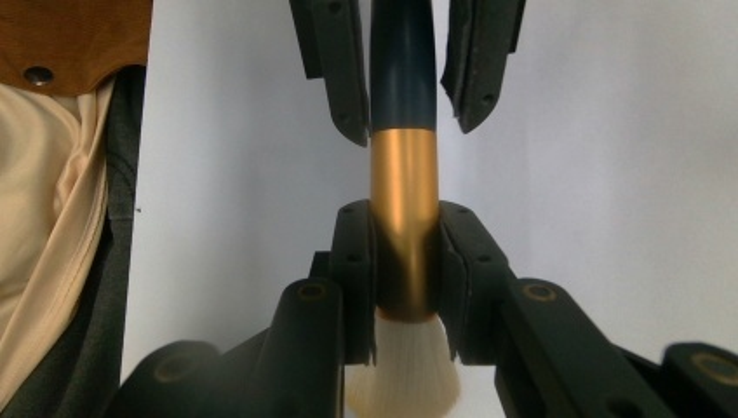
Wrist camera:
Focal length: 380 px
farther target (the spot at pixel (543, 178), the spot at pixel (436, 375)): spot at pixel (543, 178)
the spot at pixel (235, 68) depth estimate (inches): 7
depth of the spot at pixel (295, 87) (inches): 7
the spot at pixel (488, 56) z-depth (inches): 4
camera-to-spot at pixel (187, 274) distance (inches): 7
